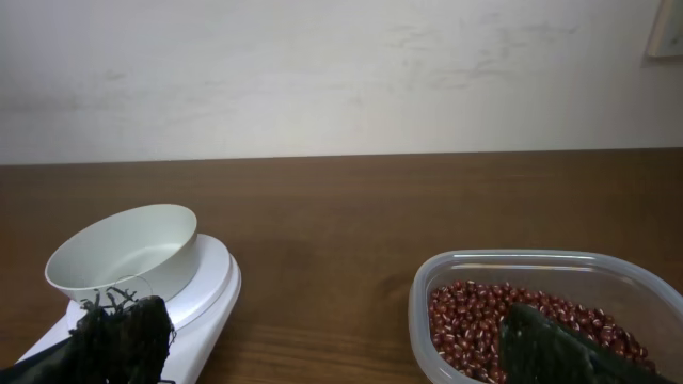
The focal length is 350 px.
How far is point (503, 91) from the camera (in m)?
0.544
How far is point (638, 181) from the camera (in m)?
0.464
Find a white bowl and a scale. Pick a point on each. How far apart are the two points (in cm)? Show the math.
White bowl: pixel (131, 254), depth ≈ 35.2 cm
Scale: pixel (200, 307), depth ≈ 29.6 cm
Offset across the image ≈ 10.0 cm
Depth offset = 35.2 - 29.6 = 5.6 cm
Straight-line distance = √(offset across the image² + depth offset²) = √(10.0² + 5.6²) = 11.5 cm
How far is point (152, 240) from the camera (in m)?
0.359
